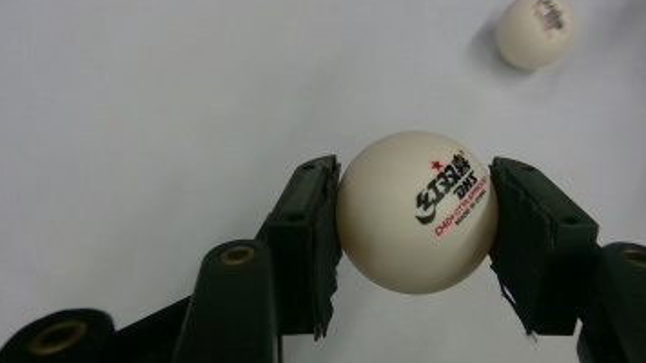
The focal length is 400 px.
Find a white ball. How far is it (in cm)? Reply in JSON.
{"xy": [416, 196], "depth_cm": 7.2}
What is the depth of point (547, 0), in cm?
20.0
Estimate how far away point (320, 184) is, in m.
0.09
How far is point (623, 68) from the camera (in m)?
0.24
